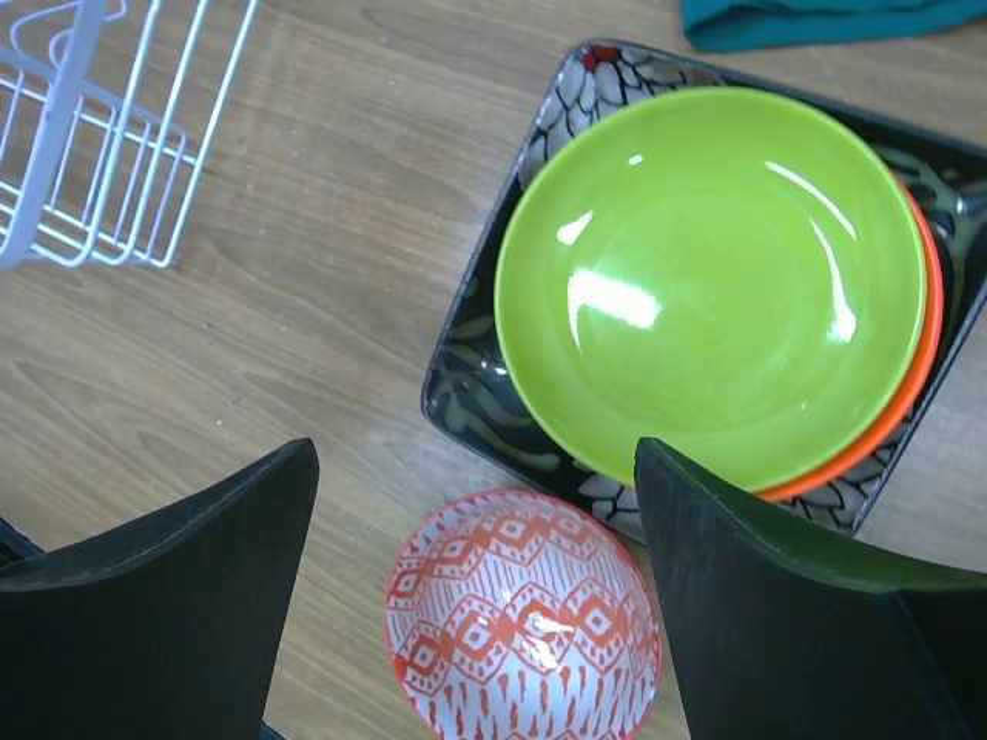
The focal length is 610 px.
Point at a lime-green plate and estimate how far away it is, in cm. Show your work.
Position in the image: (711, 285)
Endpoints: (497, 274), (923, 300)
Size in the image = √((923 − 497)² + (300 − 274)²) = 427 px
Physical size ≈ 14.9 cm
Depth = focal length × physical size ÷ size in the image = 610 × 14.9 ÷ 427 = 21.3 cm
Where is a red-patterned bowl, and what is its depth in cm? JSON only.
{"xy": [522, 615], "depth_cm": 29.2}
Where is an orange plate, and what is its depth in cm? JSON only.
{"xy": [919, 369], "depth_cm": 19.9}
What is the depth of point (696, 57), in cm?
27.7
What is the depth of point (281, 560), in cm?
12.5
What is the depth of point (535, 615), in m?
0.29
